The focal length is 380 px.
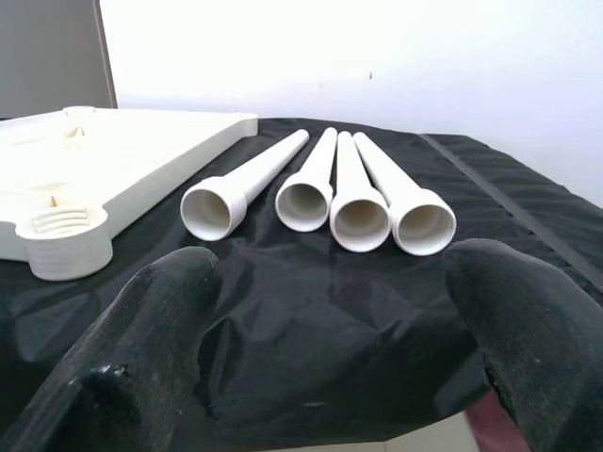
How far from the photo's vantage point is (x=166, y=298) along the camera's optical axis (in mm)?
72

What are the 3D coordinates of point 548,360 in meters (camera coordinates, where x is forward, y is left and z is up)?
(0.065, -0.042, -0.023)

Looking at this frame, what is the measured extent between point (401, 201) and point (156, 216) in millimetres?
193

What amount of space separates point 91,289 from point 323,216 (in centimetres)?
16.2

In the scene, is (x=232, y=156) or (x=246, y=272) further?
(x=232, y=156)

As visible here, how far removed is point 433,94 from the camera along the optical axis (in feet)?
2.170

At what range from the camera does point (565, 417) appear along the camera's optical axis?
0.199 ft

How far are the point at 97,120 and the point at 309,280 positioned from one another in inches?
16.75

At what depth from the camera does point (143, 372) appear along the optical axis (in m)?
0.062

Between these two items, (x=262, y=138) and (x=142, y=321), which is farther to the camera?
(x=262, y=138)

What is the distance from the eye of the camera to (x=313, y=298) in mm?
220

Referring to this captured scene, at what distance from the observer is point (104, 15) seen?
2.233ft

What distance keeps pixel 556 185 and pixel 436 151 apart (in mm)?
157

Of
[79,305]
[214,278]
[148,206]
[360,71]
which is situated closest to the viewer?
[214,278]

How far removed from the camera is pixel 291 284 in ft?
0.753

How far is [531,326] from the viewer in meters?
0.069

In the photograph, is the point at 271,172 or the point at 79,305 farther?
the point at 271,172

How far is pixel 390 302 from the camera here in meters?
0.217

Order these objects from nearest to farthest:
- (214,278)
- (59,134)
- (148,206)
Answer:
(214,278) < (148,206) < (59,134)

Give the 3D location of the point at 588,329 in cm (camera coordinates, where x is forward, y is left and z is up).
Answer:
(6.1, -4.6, -1.7)

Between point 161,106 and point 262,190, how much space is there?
50.1cm

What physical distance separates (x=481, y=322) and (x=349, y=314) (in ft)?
0.427

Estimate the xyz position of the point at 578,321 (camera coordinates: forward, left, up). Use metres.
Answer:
(0.062, -0.045, -0.016)
